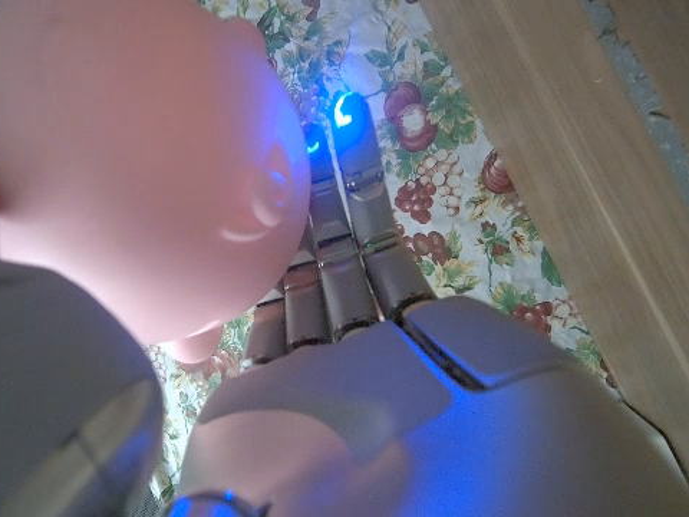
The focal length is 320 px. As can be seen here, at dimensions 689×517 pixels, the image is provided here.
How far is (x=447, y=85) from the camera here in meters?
0.499

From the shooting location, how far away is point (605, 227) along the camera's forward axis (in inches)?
14.07

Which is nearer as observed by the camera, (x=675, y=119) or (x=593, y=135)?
(x=675, y=119)

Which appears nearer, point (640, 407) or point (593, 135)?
point (593, 135)

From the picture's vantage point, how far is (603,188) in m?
0.329

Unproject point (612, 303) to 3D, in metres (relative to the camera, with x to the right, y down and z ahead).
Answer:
(0.297, 0.048, 0.419)

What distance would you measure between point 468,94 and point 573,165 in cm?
19.5

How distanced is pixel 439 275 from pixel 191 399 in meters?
0.499

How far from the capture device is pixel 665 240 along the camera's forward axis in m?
0.293

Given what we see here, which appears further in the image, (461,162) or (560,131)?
(461,162)

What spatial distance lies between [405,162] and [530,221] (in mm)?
192

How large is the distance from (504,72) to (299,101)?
285 mm

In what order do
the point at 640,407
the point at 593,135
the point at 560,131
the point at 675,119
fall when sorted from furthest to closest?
the point at 640,407 > the point at 560,131 > the point at 593,135 > the point at 675,119

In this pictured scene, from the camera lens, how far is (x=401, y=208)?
519 millimetres

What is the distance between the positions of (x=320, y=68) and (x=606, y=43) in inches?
14.41

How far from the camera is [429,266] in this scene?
1.722 feet

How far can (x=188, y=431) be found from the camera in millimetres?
587

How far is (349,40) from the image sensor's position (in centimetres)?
50.4

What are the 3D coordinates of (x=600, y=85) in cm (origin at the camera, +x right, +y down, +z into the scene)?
(18.2, -11.5, 27.2)

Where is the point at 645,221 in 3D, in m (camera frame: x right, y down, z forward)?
(0.237, -0.026, 0.304)

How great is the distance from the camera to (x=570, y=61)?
28.6 centimetres

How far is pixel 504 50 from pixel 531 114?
65 mm

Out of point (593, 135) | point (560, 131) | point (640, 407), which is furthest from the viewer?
point (640, 407)
